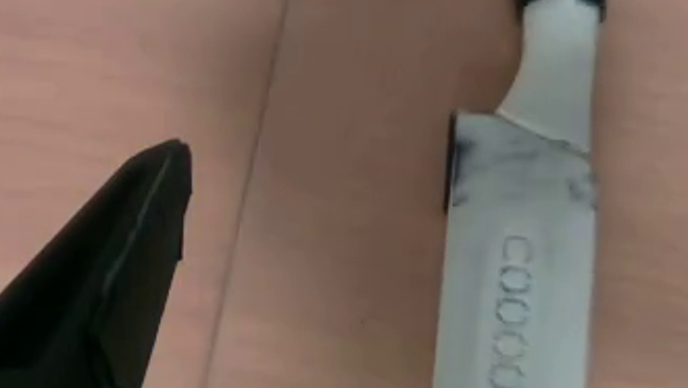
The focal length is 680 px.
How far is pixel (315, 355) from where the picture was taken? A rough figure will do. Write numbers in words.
Eight inches.
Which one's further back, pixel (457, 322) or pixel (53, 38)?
Pixel (53, 38).
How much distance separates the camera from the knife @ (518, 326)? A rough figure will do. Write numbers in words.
Seven inches.
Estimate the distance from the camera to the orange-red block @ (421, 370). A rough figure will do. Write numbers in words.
Can't see any orange-red block.
